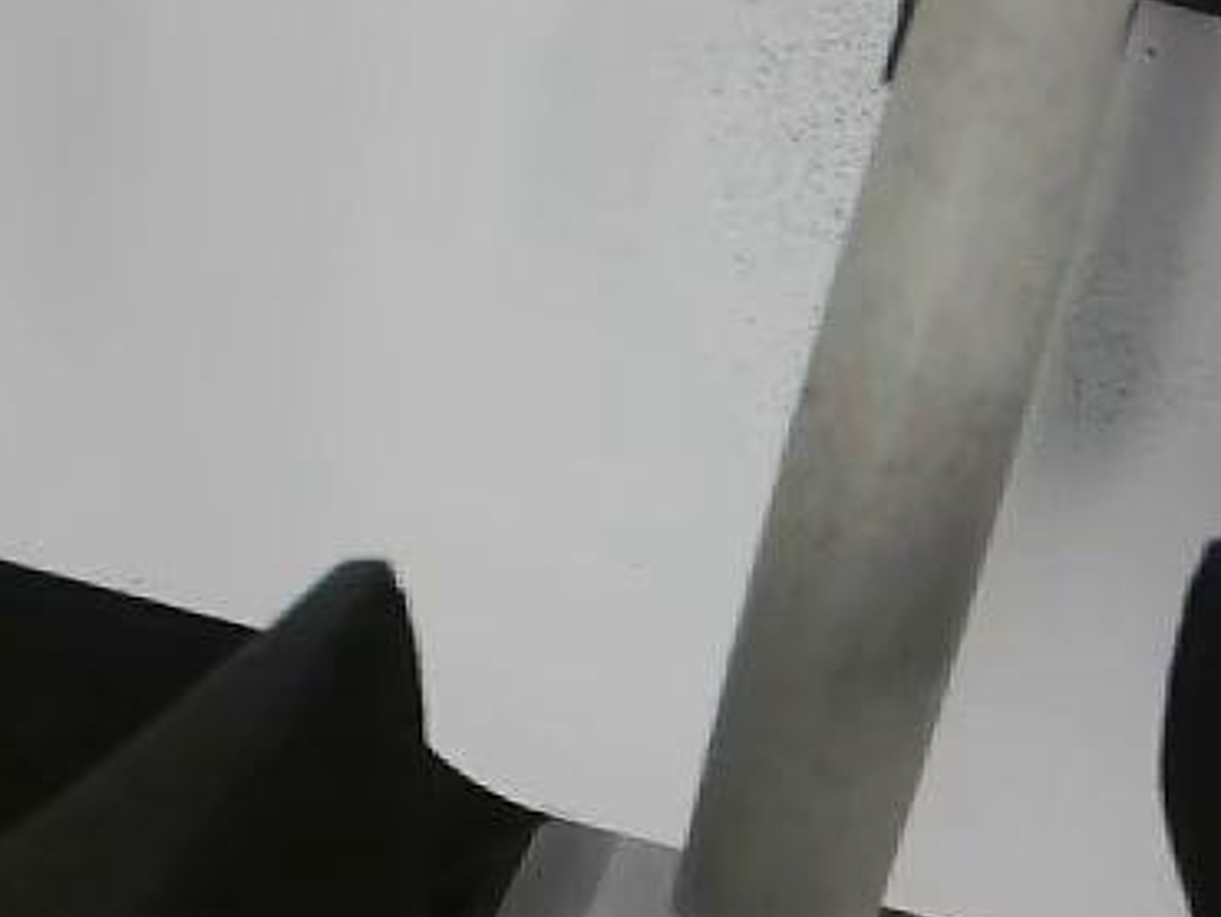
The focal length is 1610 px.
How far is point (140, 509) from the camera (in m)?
0.306
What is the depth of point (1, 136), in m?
0.282
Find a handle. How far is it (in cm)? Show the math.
Position in the image: (955, 311)
Endpoints: (844, 250), (1056, 313)
Apparent size = sqrt((1056 - 844)^2 + (313 - 250)^2) = 221 px
True size ≈ 1.8 cm
Distance from the camera = focal length * true size / apparent size = 1610 * 1.8 / 221 = 13.1 cm
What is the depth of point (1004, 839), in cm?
31.5
